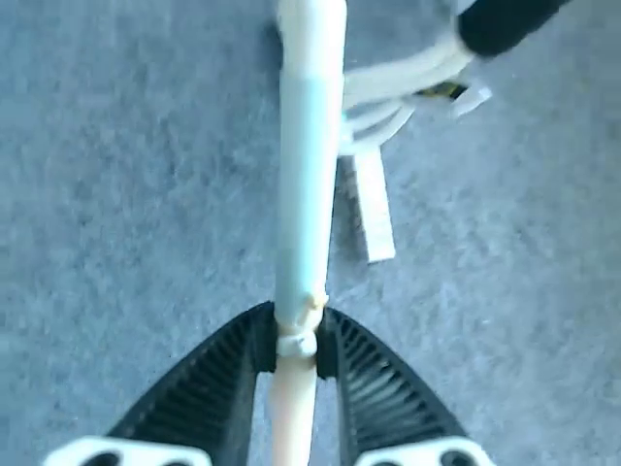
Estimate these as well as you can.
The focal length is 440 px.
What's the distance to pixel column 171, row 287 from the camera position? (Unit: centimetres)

Maybe 21.2 centimetres.

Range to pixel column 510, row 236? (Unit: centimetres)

I'd say 26.8 centimetres.

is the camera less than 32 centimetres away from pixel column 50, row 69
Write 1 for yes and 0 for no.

1

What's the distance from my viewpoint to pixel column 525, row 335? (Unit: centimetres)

It's about 26.8 centimetres away.

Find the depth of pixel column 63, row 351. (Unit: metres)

The camera is 0.196 metres from pixel column 63, row 351.

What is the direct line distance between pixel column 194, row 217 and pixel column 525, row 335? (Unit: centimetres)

Roughly 20.6 centimetres.

